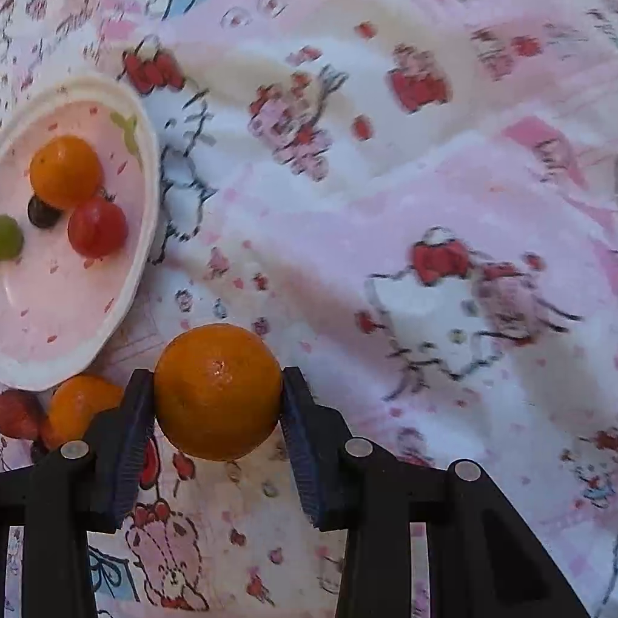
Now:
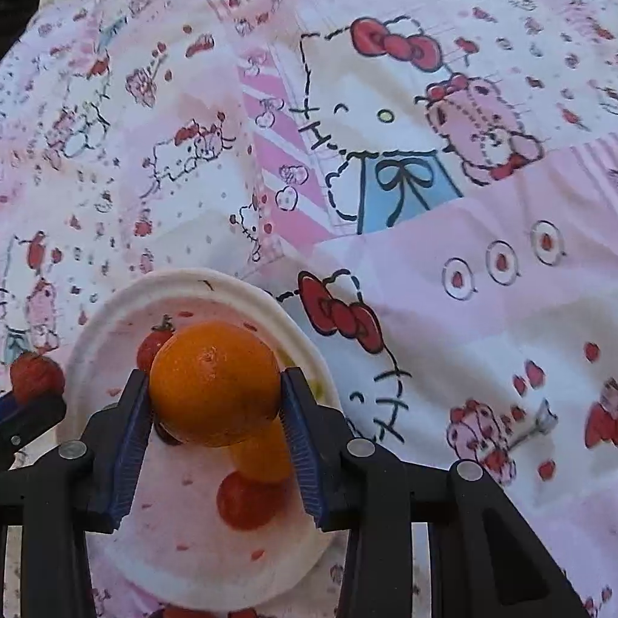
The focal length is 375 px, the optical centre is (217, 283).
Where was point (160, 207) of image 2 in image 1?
[41, 68]
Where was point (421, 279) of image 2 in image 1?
[207, 29]
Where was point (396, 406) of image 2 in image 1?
[202, 118]
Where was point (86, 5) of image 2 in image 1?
out of view
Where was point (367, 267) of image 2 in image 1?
[166, 32]
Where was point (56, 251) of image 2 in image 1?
out of view
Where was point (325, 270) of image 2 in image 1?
[137, 43]
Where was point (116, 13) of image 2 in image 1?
out of view
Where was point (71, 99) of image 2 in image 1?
out of view
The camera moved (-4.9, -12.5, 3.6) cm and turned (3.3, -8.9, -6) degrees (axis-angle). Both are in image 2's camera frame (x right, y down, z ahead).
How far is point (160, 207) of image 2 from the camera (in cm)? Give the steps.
Match in image 1: (41, 68)
Lens distortion: too large to triangulate
Depth by eye ~ 23.7 cm
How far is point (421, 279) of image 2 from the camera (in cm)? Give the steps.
Match in image 1: (207, 29)
Lens distortion: too large to triangulate
Depth by eye ~ 13.9 cm
